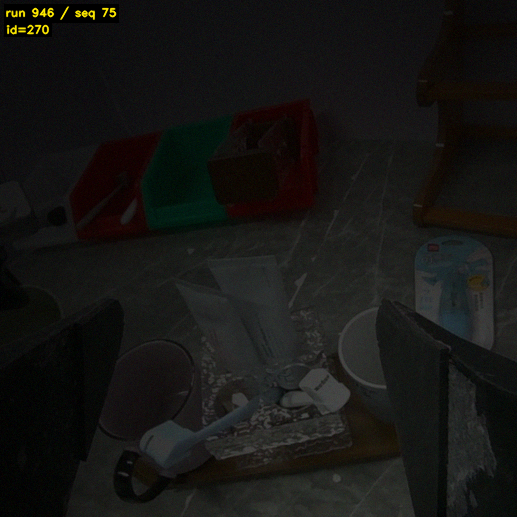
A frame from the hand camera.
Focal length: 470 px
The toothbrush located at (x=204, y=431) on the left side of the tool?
yes
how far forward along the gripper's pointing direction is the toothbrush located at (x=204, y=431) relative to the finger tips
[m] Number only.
0.027
